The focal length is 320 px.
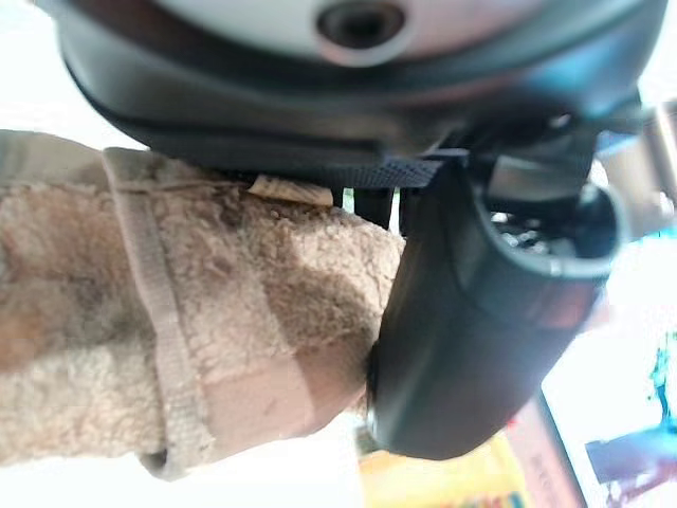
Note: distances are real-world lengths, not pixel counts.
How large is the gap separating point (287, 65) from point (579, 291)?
0.191 feet

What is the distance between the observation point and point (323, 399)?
8.1 cm

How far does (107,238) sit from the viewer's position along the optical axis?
7.6cm

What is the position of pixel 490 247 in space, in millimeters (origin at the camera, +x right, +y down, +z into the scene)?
(22, -3, 51)

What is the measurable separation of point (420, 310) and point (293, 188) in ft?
0.14

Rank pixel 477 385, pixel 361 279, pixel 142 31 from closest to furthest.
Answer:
pixel 142 31
pixel 477 385
pixel 361 279

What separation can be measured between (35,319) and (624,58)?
12.4cm

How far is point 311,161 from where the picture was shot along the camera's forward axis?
7.0 centimetres

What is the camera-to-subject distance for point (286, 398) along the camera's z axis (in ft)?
0.26

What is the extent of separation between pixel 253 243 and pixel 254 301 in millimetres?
14

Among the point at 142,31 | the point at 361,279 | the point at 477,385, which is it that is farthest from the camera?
the point at 361,279

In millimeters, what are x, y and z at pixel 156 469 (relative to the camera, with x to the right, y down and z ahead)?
(-48, 49, 78)

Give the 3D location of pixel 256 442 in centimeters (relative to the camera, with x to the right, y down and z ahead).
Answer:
(-2.4, 4.4, 7.9)

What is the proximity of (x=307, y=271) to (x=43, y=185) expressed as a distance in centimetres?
6.1

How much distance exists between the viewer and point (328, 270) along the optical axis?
85 millimetres

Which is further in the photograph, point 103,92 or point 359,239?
point 359,239

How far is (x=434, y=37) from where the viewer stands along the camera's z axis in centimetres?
4.4

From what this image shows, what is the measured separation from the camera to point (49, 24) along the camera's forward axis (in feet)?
0.53

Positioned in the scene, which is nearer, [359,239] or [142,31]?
[142,31]

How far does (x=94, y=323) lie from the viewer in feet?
0.24

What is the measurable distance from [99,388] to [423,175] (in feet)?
0.29

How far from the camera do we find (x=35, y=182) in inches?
2.77

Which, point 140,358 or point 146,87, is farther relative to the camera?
point 140,358
